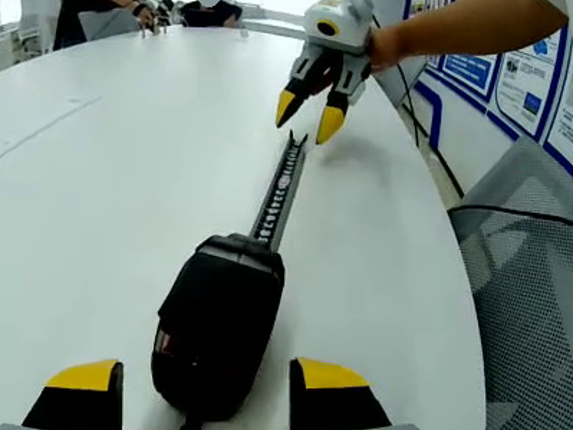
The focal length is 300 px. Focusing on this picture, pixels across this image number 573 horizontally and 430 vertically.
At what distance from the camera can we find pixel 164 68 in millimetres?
637

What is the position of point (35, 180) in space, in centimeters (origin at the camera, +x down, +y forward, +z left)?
(-4.1, 24.1, 26.5)

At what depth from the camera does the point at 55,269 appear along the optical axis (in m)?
0.174

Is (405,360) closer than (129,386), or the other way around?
(129,386)

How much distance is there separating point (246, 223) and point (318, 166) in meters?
0.153

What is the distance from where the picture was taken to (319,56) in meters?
0.346

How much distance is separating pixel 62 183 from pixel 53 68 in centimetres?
65.7

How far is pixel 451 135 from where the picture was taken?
2509mm

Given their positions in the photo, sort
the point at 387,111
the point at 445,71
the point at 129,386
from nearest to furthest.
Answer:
the point at 129,386 < the point at 387,111 < the point at 445,71

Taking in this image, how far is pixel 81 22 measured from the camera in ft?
2.925

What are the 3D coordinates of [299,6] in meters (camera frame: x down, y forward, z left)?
(-3.664, 4.479, -0.439)

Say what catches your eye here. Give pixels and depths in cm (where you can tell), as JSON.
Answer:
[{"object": "case", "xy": [217, 318], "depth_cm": 10.4}, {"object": "mesh chair", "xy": [562, 350]}]

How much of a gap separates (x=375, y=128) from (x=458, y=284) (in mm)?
369

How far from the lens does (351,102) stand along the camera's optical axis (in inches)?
14.02

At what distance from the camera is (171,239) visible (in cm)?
23.0

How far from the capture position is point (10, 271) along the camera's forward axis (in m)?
0.158

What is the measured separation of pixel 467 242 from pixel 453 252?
6.0cm

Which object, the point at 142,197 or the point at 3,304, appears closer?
the point at 3,304
